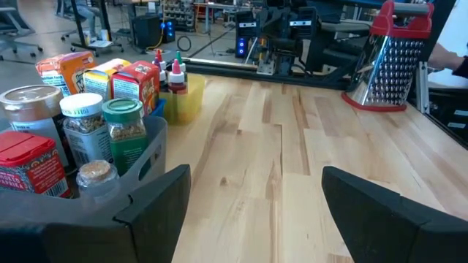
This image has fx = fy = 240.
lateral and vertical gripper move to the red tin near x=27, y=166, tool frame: Left 9in, then down 2in.
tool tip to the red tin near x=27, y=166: 10in.
